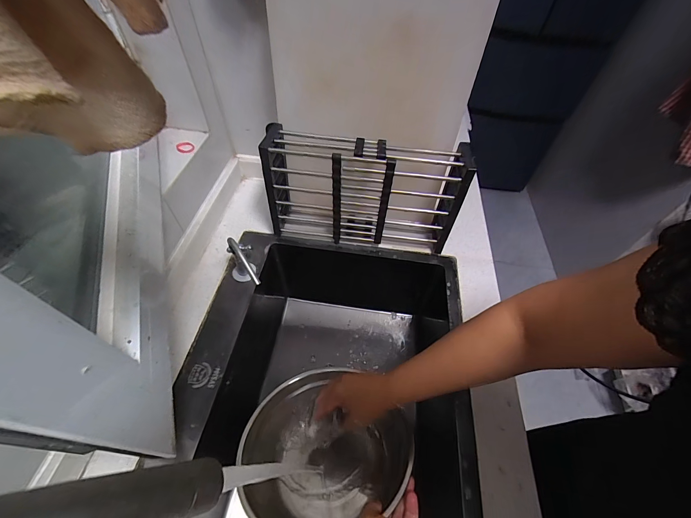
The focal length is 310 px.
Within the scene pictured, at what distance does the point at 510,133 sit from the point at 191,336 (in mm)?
1588

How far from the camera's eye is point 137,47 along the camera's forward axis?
1.715 ft

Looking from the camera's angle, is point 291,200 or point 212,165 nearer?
point 291,200

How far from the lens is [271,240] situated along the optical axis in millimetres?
656

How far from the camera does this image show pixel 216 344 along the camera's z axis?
513 mm

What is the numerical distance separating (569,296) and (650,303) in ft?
0.204

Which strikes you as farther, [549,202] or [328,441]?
[549,202]

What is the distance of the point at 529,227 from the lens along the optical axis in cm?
158.8

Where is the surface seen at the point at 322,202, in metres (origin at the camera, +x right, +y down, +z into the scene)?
(-0.044, -0.109, 0.585)

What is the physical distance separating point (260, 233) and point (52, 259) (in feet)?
1.160

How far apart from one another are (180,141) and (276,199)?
22.3 centimetres

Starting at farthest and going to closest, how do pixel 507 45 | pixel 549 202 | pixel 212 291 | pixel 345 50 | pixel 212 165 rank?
pixel 549 202, pixel 507 45, pixel 212 165, pixel 212 291, pixel 345 50

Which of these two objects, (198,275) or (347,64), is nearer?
(347,64)

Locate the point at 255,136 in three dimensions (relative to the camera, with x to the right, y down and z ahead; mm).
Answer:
(-205, -278, 696)

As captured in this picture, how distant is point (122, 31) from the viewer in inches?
19.76

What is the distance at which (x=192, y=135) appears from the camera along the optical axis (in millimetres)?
626

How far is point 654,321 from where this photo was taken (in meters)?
0.224

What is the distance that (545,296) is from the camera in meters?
0.314

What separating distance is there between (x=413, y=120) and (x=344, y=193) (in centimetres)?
18.3

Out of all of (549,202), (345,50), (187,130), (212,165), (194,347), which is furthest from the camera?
(549,202)

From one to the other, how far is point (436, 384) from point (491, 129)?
1.402m

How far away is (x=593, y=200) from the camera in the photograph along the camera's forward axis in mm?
1268

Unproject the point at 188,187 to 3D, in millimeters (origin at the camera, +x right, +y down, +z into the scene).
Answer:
(-339, -155, 664)
